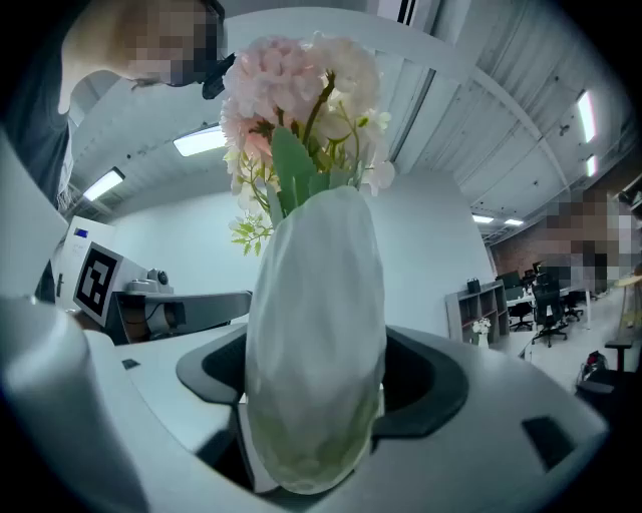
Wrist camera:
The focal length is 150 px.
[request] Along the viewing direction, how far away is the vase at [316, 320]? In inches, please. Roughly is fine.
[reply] Maybe 3 in.
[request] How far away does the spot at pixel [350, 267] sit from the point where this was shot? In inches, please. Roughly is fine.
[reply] It's about 3 in away.
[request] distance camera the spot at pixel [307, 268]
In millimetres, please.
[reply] It's 75 mm away.
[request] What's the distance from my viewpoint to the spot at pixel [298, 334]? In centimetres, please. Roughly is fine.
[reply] About 7 cm from the camera.
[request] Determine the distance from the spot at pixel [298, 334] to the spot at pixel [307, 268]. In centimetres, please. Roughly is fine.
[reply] I get 3 cm.
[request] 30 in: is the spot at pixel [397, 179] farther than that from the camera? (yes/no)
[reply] Yes
